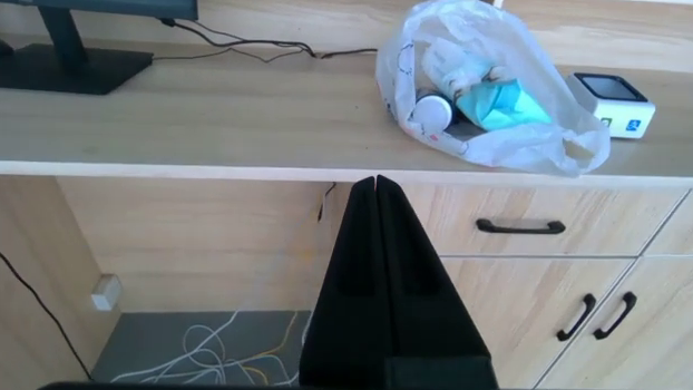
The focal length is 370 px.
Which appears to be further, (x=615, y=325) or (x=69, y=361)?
(x=69, y=361)

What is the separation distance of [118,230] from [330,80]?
0.82 meters

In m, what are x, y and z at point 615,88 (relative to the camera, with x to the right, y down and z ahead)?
(0.429, -0.169, 0.580)

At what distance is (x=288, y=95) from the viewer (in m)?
0.62

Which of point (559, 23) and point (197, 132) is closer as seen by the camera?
point (197, 132)

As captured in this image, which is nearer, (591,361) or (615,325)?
(615,325)

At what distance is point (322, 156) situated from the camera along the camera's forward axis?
0.47 m

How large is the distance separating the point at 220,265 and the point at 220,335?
265 millimetres

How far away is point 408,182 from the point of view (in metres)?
0.46

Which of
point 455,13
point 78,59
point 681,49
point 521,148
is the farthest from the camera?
point 681,49

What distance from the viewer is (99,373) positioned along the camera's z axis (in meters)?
1.17

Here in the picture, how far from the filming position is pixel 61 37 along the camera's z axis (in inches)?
24.70

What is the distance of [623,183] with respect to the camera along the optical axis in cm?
48.1

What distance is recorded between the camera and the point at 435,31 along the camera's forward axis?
601mm

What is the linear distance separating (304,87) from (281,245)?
2.129ft

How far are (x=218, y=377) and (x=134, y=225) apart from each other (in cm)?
54.0

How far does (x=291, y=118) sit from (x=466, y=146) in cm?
25.7

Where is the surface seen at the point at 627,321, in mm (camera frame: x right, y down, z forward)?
(538, 241, 685)

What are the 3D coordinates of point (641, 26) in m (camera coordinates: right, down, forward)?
(0.670, -0.384, 0.836)

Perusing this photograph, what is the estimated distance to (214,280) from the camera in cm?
126.2

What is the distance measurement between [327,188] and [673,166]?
29.22 inches

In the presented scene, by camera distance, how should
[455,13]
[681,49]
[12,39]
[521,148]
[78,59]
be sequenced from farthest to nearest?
[681,49] > [12,39] > [78,59] > [455,13] > [521,148]

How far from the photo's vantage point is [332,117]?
1.858ft
